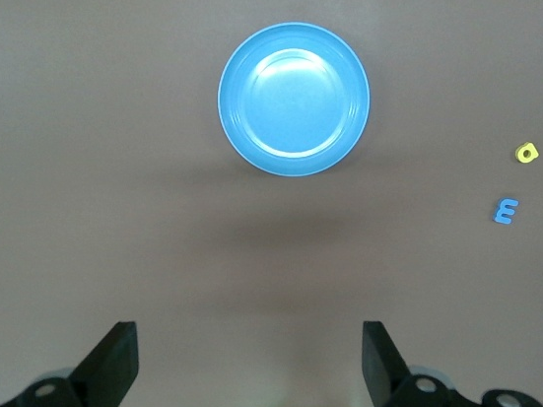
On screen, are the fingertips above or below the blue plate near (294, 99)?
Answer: Below
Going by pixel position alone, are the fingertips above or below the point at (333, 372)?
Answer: Above
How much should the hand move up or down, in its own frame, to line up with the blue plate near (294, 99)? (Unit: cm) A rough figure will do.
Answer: up: 15
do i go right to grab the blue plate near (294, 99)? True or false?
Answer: True
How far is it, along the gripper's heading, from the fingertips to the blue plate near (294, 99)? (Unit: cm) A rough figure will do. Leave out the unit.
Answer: 36
